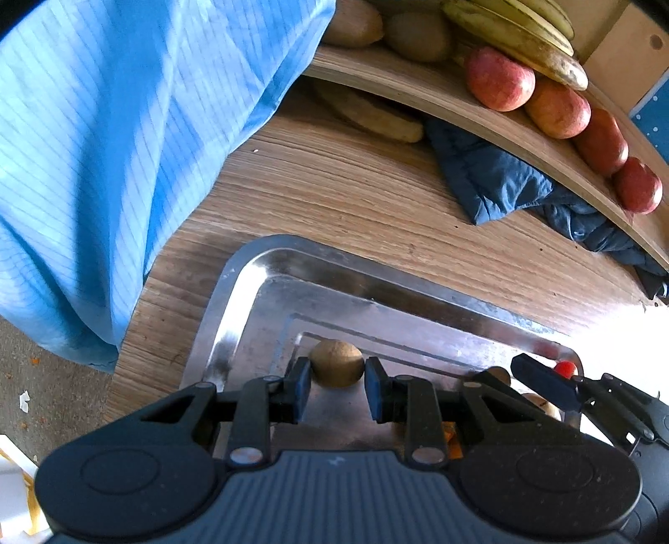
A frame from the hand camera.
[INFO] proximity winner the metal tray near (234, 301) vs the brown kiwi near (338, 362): the brown kiwi
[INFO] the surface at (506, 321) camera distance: 20 centimeters
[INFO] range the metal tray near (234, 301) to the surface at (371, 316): 8 centimeters
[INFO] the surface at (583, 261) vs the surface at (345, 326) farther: the surface at (583, 261)
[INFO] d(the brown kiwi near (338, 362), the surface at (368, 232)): 11 centimeters
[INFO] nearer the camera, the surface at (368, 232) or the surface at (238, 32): the surface at (238, 32)
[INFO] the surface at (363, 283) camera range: 19 centimeters
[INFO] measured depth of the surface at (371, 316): 19 centimeters
